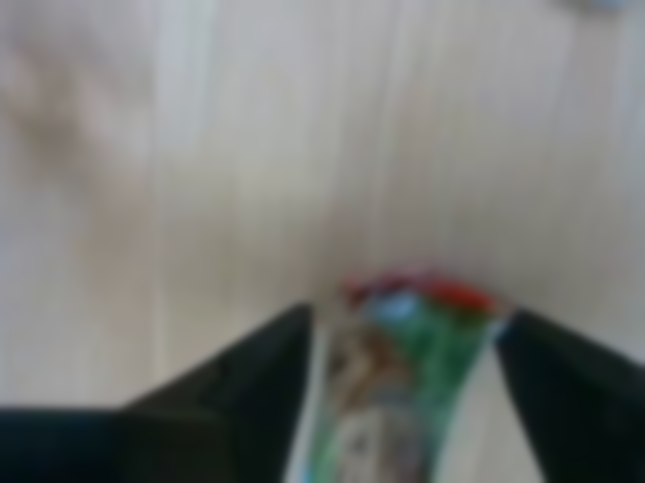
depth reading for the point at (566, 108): 96 mm
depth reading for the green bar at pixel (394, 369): 99 mm
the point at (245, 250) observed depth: 116 mm
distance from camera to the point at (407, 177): 106 mm
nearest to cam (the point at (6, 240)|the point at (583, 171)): The point at (583, 171)
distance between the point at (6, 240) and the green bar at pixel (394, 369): 113 mm
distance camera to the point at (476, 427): 116 mm
